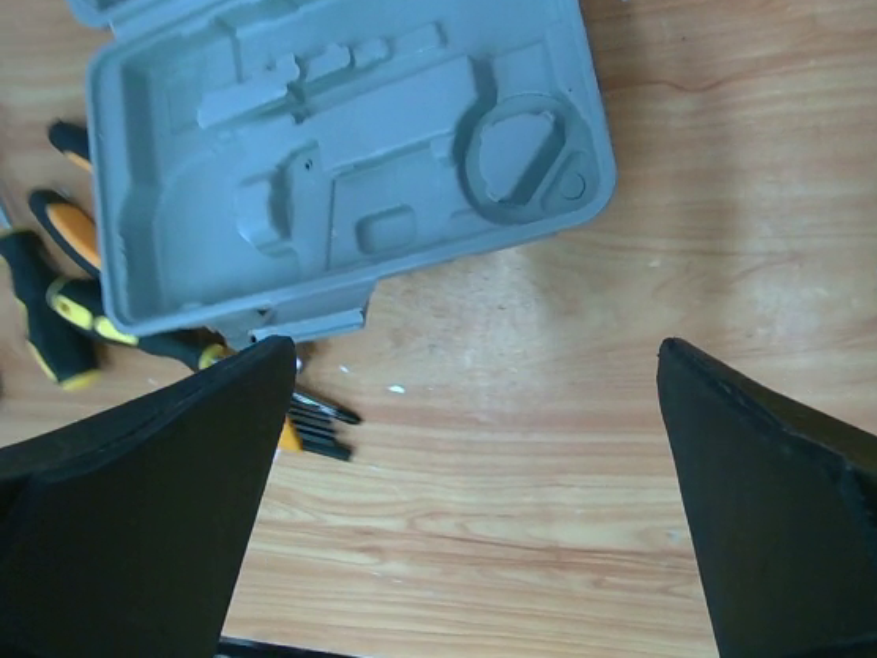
Operator: 5.1 cm forward along the gripper axis — would that still leave it short of the grey case at column 344, row 93?
Robot: Yes
Operator: How far forward of the tool tip is the screwdriver at column 65, row 354, along the tool axis (cm)?
Robot: 7.6 cm
Operator: right shift needed to reach the screwdriver at column 65, row 354?
Robot: No
